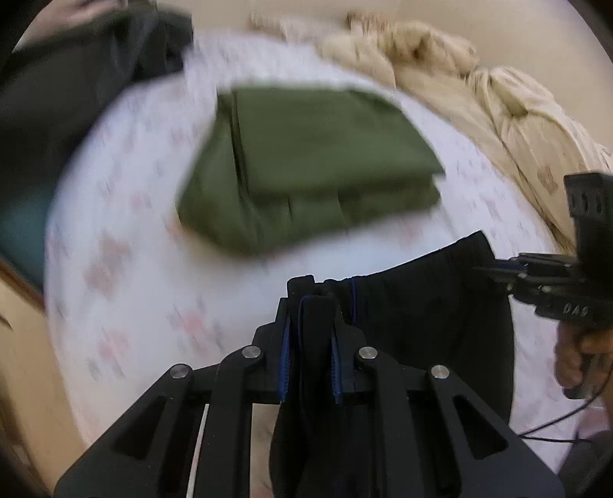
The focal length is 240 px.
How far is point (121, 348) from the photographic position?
5.74 inches

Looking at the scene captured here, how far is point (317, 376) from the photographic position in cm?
8.7

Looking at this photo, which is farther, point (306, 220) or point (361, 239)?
point (361, 239)

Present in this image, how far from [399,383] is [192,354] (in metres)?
0.169

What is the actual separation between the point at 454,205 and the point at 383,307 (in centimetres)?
27.5

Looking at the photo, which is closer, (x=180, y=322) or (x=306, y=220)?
(x=180, y=322)

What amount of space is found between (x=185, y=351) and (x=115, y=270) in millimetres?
106

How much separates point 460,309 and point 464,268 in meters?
0.032

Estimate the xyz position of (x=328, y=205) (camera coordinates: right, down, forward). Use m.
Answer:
(0.023, -0.045, 0.247)

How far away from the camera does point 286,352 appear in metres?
0.080

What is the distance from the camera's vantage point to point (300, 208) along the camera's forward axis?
0.237m

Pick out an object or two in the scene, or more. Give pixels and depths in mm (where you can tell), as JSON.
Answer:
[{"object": "floral bed sheet", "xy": [133, 269], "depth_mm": 182}, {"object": "black pants", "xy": [422, 308], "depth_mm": 165}, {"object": "cream quilt", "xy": [500, 107]}]

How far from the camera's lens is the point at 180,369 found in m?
0.066

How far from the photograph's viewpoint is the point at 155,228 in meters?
0.206

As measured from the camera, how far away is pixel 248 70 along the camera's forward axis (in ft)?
1.619

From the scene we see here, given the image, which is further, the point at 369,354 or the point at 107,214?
the point at 107,214

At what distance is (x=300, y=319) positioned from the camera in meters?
0.092

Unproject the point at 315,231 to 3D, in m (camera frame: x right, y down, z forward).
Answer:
(0.010, -0.018, 0.243)
